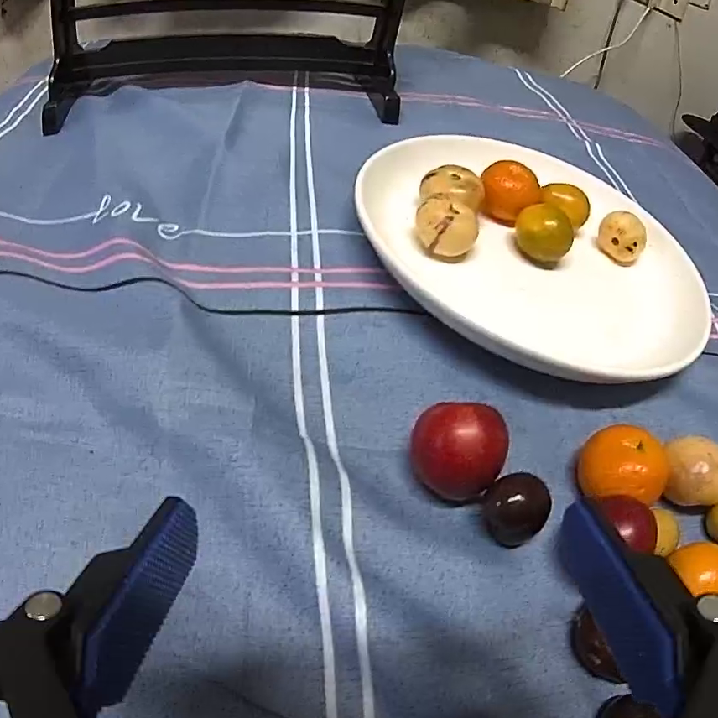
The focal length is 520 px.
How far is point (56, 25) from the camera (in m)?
0.348
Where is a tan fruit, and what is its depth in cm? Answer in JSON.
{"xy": [697, 471], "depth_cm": 21.0}
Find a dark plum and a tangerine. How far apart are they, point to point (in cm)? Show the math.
Dark plum: pixel (516, 508), depth ≈ 19.0 cm
Tangerine: pixel (622, 465), depth ≈ 20.6 cm
Difference across the image ≈ 5.6 cm
Depth difference = 20.6 - 19.0 = 1.6 cm
Distance = sqrt(difference across the image^2 + depth difference^2) = sqrt(5.6^2 + 1.6^2) = 5.8 cm
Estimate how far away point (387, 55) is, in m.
0.466
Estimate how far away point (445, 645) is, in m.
0.170
